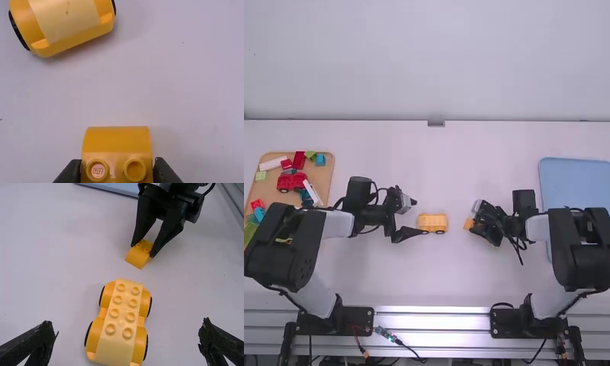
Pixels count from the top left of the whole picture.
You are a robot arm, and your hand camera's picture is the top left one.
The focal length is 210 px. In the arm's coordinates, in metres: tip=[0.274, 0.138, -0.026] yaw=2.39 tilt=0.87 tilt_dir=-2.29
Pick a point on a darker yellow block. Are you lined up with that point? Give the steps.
Darker yellow block: at (116, 142)
Spot straight below the gripper: (118, 170)
Error right in the picture ≈ 0.000 m
Error up in the picture ≈ 0.011 m
Picture right, in the arm's axes = (cos(yaw), sin(yaw)) = (cos(2.39), sin(2.39)) = (-0.731, 0.683)
Picture up, in the arm's axes = (-sin(yaw), cos(yaw)) = (-0.683, -0.731)
Move = error right * picture right + error up * picture up = 0.000 * (-0.731, 0.683) + 0.011 * (-0.683, -0.731) = (-0.008, -0.008) m
Goal = tip + move = (0.274, 0.138) + (-0.008, -0.008) = (0.266, 0.130) m
Distance to move = sqrt((-0.008)^2 + (-0.008)^2) = 0.011 m
Lined up (within 0.02 m)? 0.011 < 0.02, so yes
